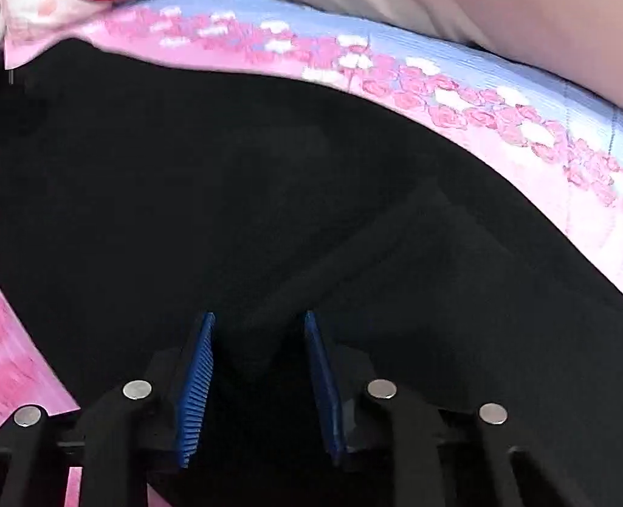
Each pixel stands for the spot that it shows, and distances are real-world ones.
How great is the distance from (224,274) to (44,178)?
0.468 feet

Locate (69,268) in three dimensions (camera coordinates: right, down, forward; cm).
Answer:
(-11.3, 0.9, 15.2)

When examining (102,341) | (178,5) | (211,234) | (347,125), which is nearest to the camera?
(102,341)

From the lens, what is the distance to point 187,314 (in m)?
0.143

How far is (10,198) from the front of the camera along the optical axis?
17.6 cm

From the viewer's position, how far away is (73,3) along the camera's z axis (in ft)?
1.378

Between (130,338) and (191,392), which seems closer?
(191,392)

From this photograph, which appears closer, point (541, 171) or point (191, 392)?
point (191, 392)

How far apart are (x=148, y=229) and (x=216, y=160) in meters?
0.055

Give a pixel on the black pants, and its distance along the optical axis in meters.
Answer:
(262,204), 0.174 meters

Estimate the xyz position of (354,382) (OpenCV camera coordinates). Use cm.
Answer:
(1.1, 3.1, 8.6)

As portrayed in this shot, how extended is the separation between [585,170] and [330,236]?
244mm

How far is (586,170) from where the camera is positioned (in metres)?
0.247

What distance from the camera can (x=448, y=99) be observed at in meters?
0.293

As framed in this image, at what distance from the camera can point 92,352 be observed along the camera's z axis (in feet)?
0.423

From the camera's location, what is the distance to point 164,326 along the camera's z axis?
5.47 inches

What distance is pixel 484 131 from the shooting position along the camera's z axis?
0.267 meters

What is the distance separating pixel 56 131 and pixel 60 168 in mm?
51
